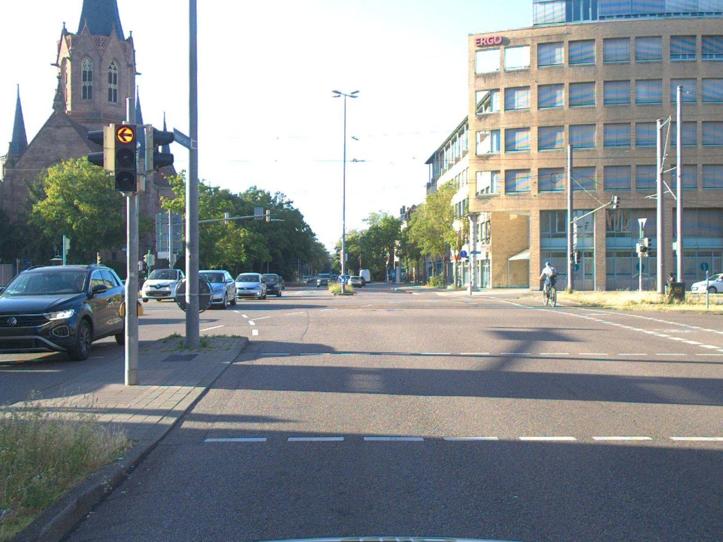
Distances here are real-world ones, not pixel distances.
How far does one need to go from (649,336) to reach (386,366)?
7389 mm

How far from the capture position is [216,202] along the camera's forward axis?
77394 mm

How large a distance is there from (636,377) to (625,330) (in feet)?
23.4

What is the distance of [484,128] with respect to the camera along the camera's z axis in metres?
66.0

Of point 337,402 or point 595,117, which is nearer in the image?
point 337,402

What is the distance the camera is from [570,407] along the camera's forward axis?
25.9 feet

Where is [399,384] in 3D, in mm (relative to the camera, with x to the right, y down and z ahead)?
(495, 1411, 9559)

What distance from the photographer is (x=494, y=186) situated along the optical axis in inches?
2596

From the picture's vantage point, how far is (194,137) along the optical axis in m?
13.2

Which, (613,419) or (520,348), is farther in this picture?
(520,348)

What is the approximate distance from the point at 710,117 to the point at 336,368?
2415 inches

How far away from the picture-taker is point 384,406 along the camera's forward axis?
7954mm

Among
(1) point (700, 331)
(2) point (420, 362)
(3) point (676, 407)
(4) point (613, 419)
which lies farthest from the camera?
(1) point (700, 331)

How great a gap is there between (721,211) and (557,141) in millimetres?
15107

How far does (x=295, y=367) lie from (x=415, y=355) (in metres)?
2.45

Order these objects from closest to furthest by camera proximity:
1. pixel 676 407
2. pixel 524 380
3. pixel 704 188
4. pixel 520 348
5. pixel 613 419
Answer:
pixel 613 419 → pixel 676 407 → pixel 524 380 → pixel 520 348 → pixel 704 188

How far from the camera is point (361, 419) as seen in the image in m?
7.33

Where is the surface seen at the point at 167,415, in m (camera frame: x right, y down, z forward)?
(-1.97, 1.40, 7.43)

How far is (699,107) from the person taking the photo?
62.4 meters

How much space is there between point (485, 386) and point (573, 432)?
248 cm

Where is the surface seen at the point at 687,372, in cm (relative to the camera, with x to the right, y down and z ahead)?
(475, 140, 1063)

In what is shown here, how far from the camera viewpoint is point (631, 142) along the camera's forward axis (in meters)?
62.7

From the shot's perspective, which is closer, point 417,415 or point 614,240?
point 417,415
